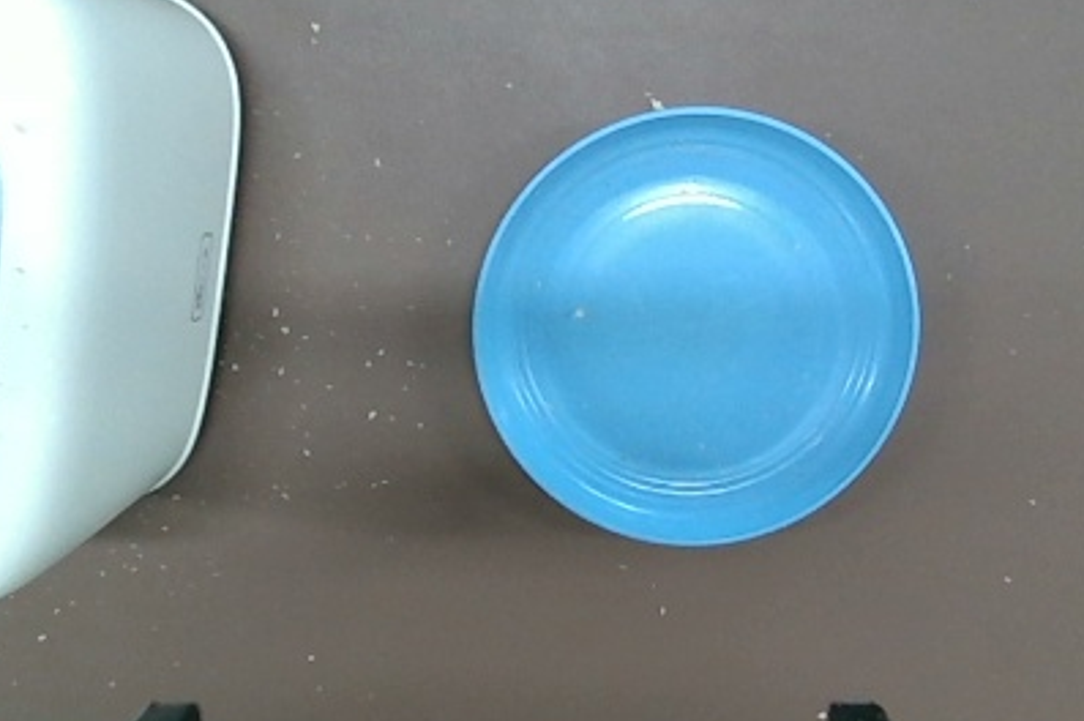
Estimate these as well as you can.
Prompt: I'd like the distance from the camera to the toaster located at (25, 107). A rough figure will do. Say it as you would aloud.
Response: Twelve inches

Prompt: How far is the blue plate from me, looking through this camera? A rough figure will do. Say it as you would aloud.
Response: Nineteen inches

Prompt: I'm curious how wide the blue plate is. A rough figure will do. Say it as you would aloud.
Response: Eight inches

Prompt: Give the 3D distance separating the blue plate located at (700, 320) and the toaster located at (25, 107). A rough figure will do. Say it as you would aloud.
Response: Eleven inches

